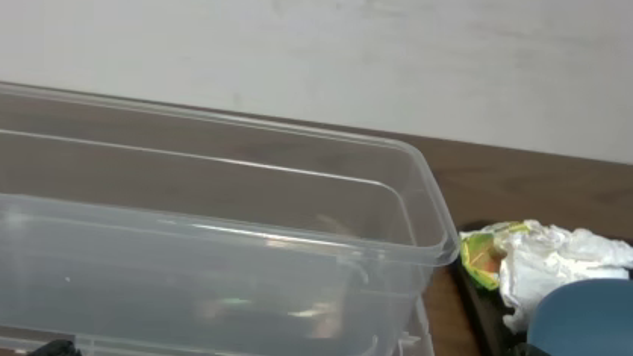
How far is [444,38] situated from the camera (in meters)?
0.579

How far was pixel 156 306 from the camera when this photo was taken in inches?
10.47

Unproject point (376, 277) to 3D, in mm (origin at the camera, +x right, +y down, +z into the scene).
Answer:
(30, 51, 251)

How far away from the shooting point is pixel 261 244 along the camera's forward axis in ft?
0.780

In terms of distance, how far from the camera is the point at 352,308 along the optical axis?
267 mm

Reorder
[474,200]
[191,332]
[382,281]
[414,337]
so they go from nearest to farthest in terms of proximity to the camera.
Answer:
[382,281] < [191,332] < [414,337] < [474,200]

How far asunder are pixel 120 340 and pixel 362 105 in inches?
16.49

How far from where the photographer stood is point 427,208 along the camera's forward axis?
0.935ft

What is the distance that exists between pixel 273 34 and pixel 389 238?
317 millimetres

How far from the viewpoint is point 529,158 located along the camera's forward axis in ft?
2.069

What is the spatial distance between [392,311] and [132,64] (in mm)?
451

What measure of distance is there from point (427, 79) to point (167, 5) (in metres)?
0.313

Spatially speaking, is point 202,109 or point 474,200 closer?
point 474,200

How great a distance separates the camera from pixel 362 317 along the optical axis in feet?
0.891

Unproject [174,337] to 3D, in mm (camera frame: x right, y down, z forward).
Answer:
(-83, 93, 279)

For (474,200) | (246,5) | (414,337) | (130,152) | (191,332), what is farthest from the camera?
(246,5)

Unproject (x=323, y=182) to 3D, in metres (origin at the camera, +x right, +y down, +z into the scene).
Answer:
(0.005, 0.004, 0.362)

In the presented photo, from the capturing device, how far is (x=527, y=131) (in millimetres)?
644

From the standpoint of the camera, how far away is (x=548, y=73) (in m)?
0.607

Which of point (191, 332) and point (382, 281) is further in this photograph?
point (191, 332)

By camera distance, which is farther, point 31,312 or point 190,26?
point 190,26

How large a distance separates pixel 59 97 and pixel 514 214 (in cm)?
42.0

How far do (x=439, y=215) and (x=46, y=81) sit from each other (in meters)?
0.518
